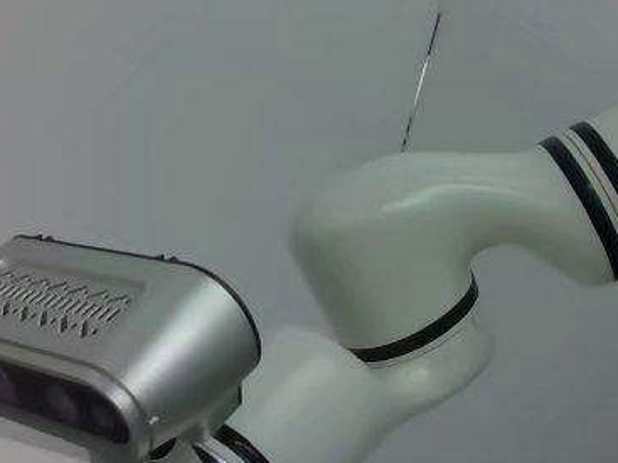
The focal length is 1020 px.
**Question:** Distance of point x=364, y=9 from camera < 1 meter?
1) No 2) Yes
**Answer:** 2

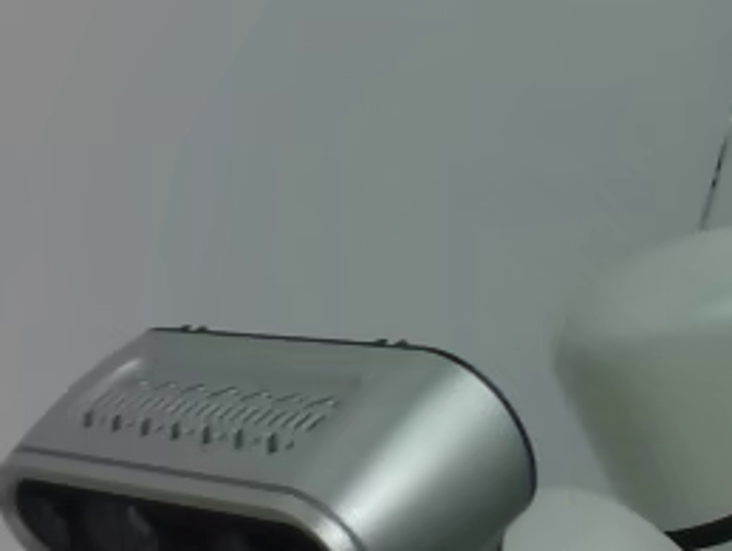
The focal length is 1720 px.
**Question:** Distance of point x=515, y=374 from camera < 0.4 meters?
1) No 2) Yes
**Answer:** 1

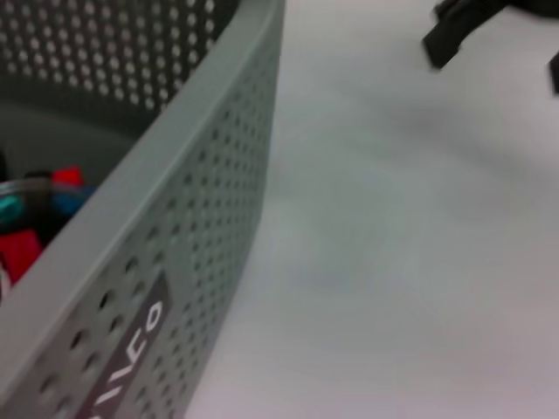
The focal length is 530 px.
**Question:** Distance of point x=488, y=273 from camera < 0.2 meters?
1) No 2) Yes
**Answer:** 1

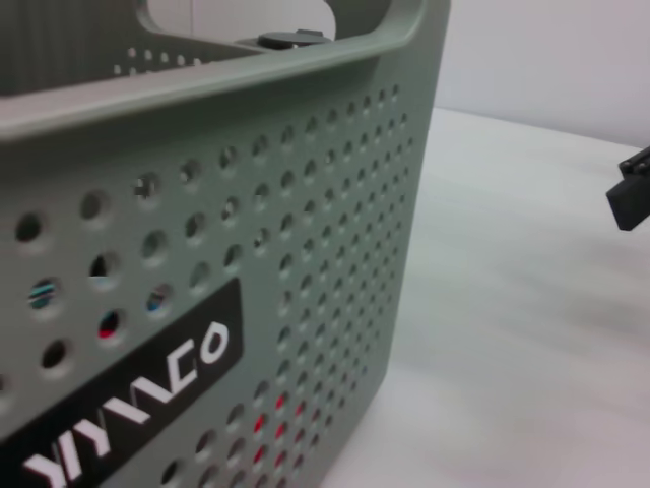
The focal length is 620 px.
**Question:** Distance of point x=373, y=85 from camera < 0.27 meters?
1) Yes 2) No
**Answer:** 1

